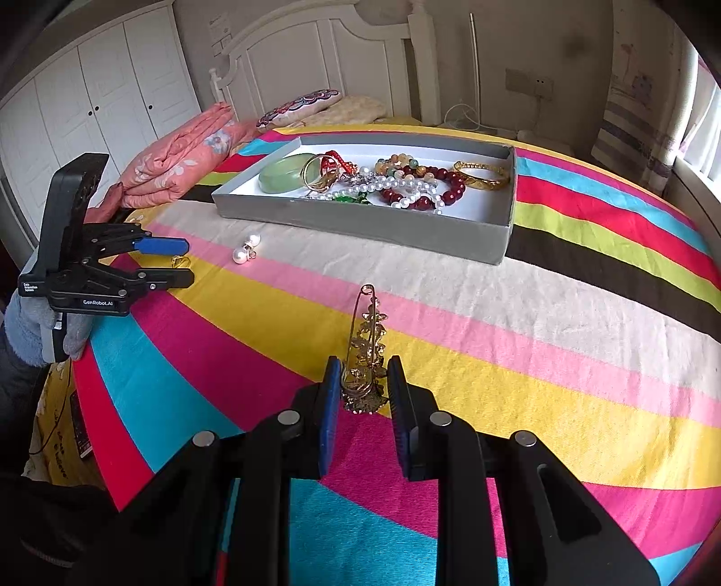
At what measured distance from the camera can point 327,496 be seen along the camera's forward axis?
99 millimetres

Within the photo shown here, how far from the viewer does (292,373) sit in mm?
144

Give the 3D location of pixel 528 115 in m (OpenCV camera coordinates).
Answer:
(0.599, -0.662, 0.707)

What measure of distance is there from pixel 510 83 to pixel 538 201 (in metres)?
0.880

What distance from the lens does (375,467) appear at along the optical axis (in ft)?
0.348

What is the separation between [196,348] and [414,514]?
16.6 centimetres

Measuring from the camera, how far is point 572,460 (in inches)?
3.35

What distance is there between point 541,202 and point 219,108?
1409mm

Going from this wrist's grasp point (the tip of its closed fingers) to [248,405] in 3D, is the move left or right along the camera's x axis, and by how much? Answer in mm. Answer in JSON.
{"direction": "left", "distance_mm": 63}

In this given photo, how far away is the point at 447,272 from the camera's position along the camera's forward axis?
0.174 m

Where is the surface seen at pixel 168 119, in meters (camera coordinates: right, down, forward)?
(-1.521, -1.400, 1.432)

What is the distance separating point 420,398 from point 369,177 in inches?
8.78

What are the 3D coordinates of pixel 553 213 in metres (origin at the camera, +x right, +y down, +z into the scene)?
(0.172, -0.077, 0.200)

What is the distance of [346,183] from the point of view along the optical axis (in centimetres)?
26.9

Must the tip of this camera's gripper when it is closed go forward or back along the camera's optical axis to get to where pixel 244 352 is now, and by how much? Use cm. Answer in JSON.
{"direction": "forward", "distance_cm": 2.8}

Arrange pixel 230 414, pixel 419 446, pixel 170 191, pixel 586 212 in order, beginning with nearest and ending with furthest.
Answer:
pixel 419 446 → pixel 230 414 → pixel 586 212 → pixel 170 191

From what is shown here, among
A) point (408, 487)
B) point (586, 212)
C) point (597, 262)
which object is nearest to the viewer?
point (408, 487)

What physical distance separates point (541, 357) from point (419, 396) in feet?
0.273

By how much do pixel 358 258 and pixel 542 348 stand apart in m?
0.133

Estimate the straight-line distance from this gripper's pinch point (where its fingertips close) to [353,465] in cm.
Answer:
4.4

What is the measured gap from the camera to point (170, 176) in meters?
0.826

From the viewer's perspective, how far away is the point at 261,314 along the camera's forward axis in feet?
0.575

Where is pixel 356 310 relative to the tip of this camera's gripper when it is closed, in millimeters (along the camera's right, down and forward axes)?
(-5, -30, 24)

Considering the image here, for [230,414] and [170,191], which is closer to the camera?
[230,414]

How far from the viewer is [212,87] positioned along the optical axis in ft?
4.318

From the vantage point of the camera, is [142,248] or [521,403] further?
[142,248]

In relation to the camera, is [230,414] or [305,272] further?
[305,272]
